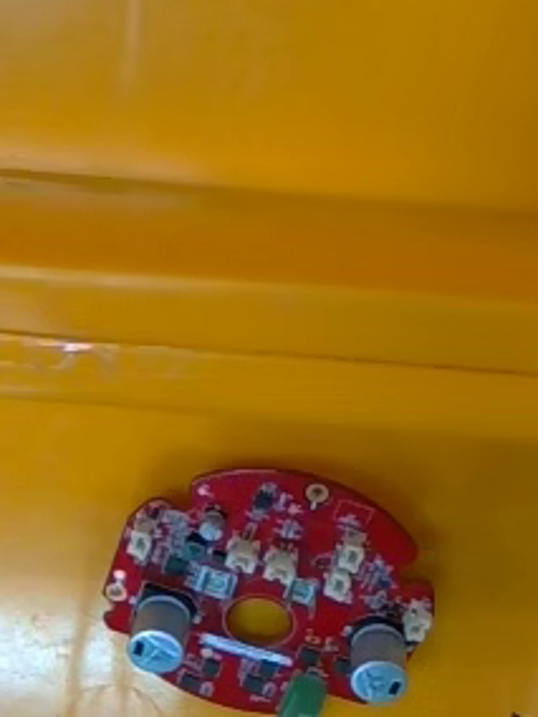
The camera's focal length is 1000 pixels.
<question>The point at [349, 92] is further than the point at [39, 261] by how much?</question>
<answer>My estimate is 4 cm.</answer>
<question>Of the point at [349, 407] and the point at [445, 443], is the latter farther from the camera? Yes or no?</question>
<answer>Yes.</answer>
<question>How far from the camera would you say the point at [279, 64] is?</question>
<answer>About 24 cm from the camera.</answer>
